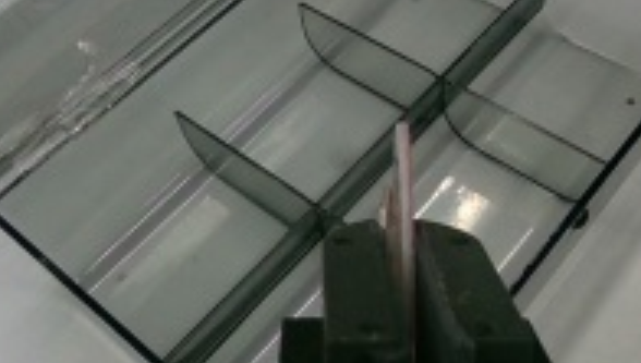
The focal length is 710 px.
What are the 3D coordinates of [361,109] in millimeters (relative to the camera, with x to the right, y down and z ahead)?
(14, -25, 251)

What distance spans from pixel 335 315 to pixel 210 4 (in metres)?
0.16

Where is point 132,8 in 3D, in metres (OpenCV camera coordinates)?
(-0.069, -0.064, 0.269)

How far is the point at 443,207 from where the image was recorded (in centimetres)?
22.4

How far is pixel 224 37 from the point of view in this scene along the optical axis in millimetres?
231

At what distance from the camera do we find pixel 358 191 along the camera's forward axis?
222 millimetres

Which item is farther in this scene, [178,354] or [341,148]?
[341,148]

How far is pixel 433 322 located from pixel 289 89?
18.2cm

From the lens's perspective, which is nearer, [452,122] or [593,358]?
[593,358]

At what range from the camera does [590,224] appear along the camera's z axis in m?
0.21

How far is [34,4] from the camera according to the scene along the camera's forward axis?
300mm

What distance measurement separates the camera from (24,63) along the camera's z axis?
0.913ft

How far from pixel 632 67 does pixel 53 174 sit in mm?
192

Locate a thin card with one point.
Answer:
(397, 191)

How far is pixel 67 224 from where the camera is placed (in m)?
0.22

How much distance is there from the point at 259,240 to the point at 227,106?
51mm

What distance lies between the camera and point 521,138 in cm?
21.3
